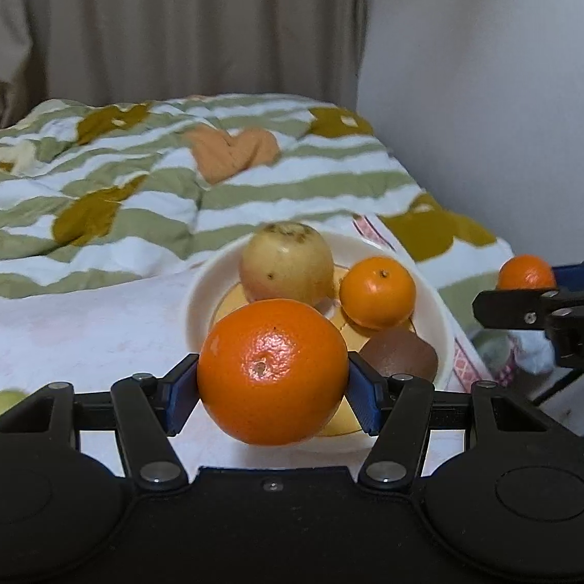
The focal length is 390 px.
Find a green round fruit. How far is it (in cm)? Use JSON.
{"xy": [3, 399], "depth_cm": 18.6}
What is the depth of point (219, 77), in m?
1.228
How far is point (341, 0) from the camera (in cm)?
104.1
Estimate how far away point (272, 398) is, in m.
0.119
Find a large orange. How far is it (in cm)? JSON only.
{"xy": [271, 374], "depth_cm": 12.1}
